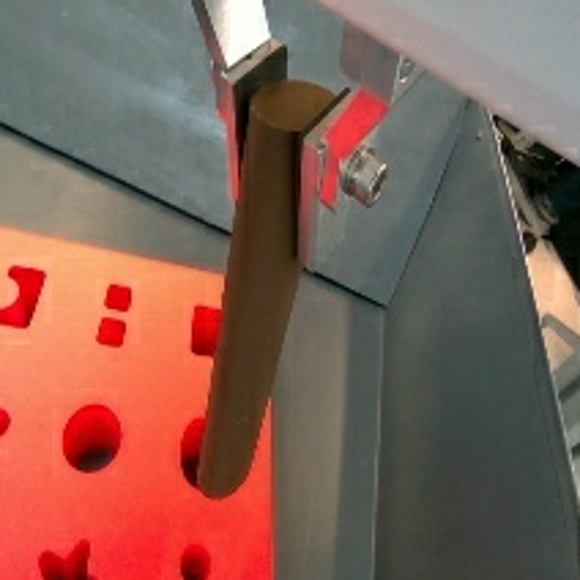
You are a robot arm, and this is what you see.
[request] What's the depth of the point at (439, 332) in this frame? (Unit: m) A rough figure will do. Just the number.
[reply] 0.37
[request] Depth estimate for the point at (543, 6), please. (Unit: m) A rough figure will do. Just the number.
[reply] 0.06
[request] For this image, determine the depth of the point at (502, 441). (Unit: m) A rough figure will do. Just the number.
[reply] 0.28
